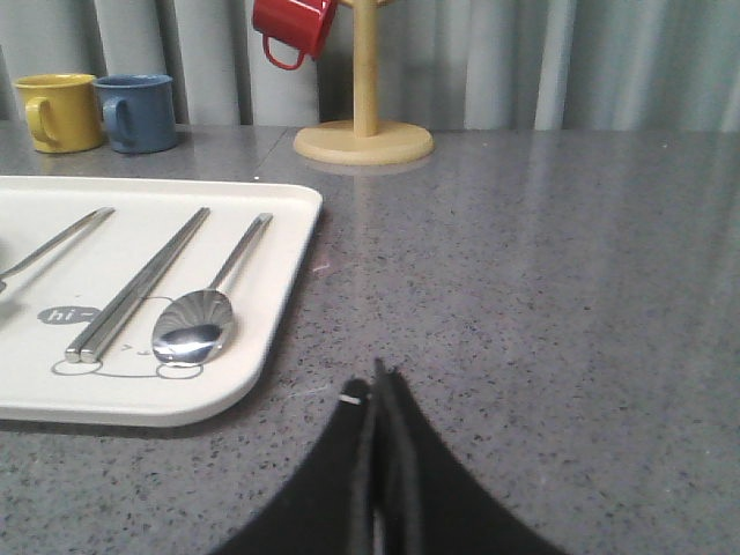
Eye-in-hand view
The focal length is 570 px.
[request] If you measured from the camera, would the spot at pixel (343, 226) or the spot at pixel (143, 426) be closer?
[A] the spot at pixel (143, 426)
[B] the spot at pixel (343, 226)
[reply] [A] the spot at pixel (143, 426)
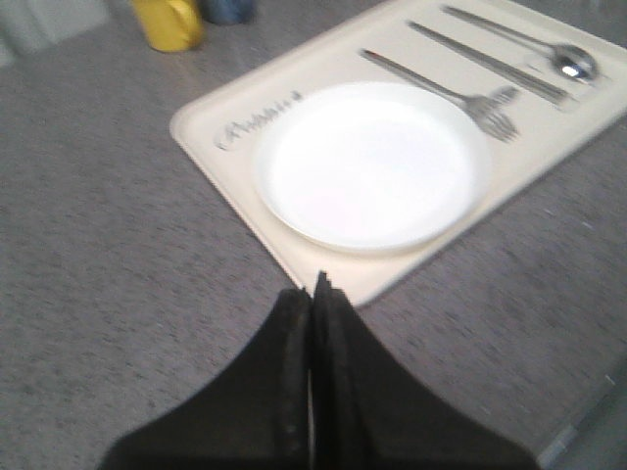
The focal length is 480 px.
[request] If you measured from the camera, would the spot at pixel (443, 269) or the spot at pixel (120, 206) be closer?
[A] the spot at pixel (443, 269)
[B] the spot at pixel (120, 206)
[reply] [A] the spot at pixel (443, 269)
